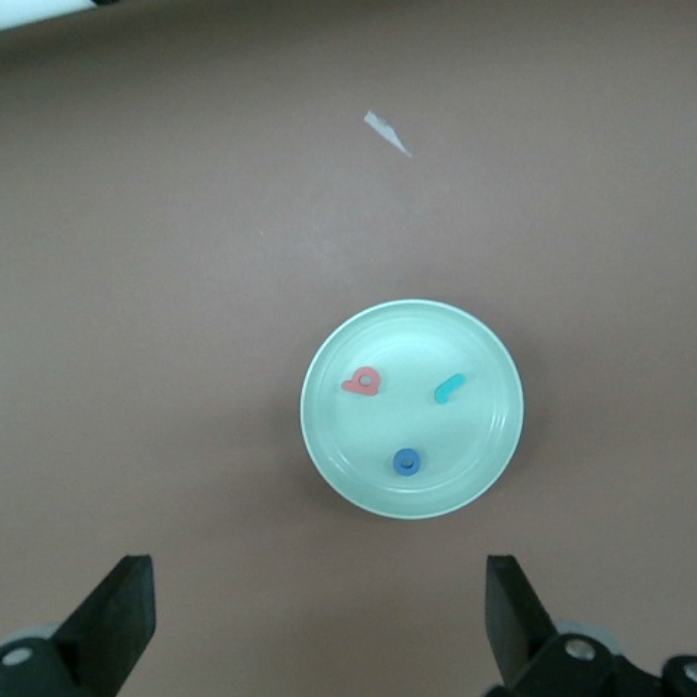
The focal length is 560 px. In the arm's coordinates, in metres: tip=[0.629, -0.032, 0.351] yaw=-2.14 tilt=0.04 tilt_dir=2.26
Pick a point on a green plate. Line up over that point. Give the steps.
Green plate: at (442, 402)
Where the gripper would land: (351, 372)
Gap right in the picture ≈ 0.083 m
Gap up in the picture ≈ -0.029 m
Picture right, in the arm's axes = (cos(yaw), sin(yaw)) = (cos(-2.14), sin(-2.14)) = (-0.539, -0.842)
Picture up, in the arm's axes = (-sin(yaw), cos(yaw)) = (0.842, -0.539)
Move = gap right × picture right + gap up × picture up = 0.083 × (-0.539, -0.842) + (-0.029) × (0.842, -0.539) = (-0.069, -0.054) m
Goal = tip + move = (0.629, -0.032) + (-0.069, -0.054) = (0.560, -0.086) m
Distance to move = √((-0.069)² + (-0.054)²) = 0.088 m
Lined up already (within 0.02 m)? 0.088 ≥ 0.02, so no
